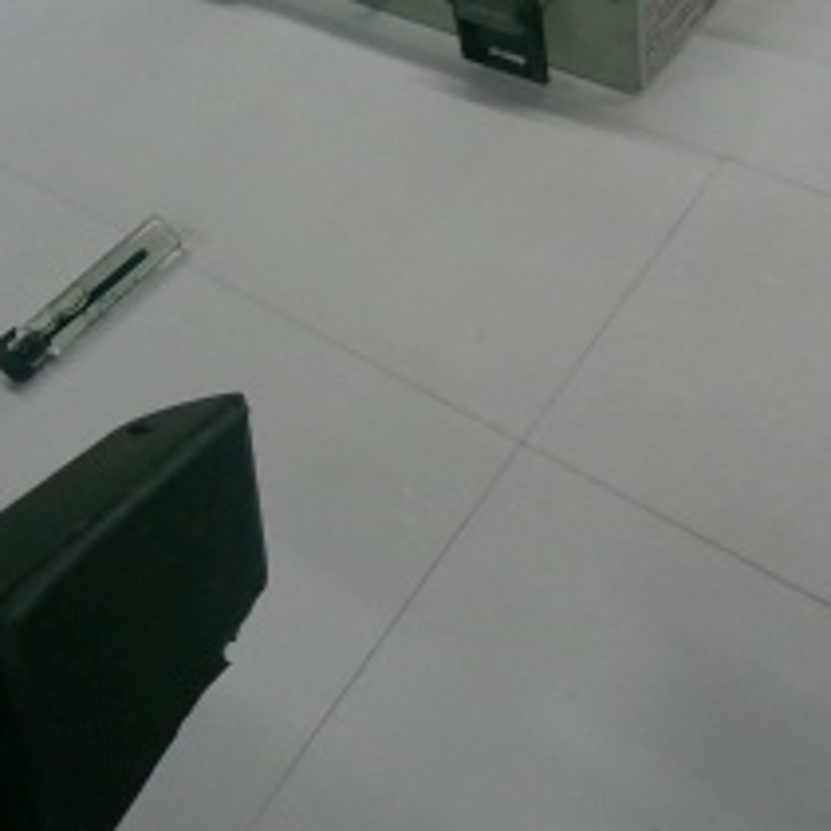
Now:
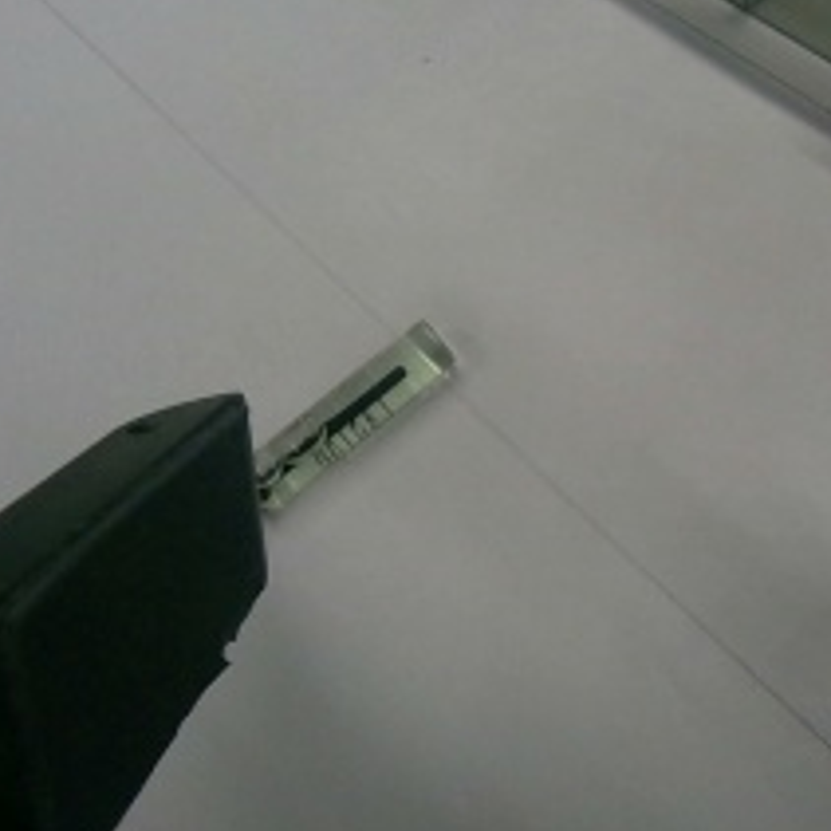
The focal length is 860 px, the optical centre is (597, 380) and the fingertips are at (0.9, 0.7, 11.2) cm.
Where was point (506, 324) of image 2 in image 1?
[220, 217]
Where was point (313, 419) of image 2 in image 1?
[78, 288]
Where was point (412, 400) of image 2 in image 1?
[153, 271]
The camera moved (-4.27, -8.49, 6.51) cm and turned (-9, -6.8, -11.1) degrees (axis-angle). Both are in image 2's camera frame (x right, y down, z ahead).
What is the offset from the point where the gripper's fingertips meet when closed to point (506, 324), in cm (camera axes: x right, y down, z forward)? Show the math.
In image 1: (220, 217)
Lens distortion: small
With the camera's turn undone = (220, 217) rotated by (9, 6.8, 11.1) degrees = (372, 21)
Disparity in y = 21 - 324 = -303 px
Pixels from centre = 21 - 380 = -359 px
Depth = (focal length · move down - pixels from centre · move ahead) / disparity = (860 · (-8.49) - (-359) · 6.51) / (-303) = (-7301.4 - (-2337.09)) / (-303) = -4964.31 / (-303) = 16.4 cm
Right of the camera = (x - centre x) · depth / focal length = (506 - 597) · 16.4 / 860 = -1.7 cm
Down from the camera = (y - centre y) · depth / focal length = (324 - 380) · 16.4 / 860 = -1.1 cm
From the fingertips = (right, down, depth) - fingertips = (-1.7, -1.1, 16.4) - (0.9, 0.7, 11.2) = (-2.6, -1.8, 5.2) cm
Is that point where the fingertips would close? no
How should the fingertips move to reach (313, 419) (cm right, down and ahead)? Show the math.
In image 1: (78, 288)
Lens distortion: small
With the camera's turn undone = (78, 288) rotated by (9, 6.8, 11.1) degrees = (231, 71)
Disparity in y = 71 - 419 = -348 px
Pixels from centre = 71 - 380 = -309 px
Depth = (focal length · move down - pixels from centre · move ahead) / disparity = (860 · (-8.49) - (-309) · 6.51) / (-348) = (-7301.4 - (-2011.59)) / (-348) = -5289.81 / (-348) = 15.2 cm
Right of the camera = (x - centre x) · depth / focal length = (313 - 597) · 15.2 / 860 = -5.0 cm
Down from the camera = (y - centre y) · depth / focal length = (419 - 380) · 15.2 / 860 = 0.7 cm
From the fingertips = (right, down, depth) - fingertips = (-5.0, 0.7, 15.2) - (0.9, 0.7, 11.2) = (-5.9, 0.0, 4.0) cm
Is that point where the fingertips would close? no
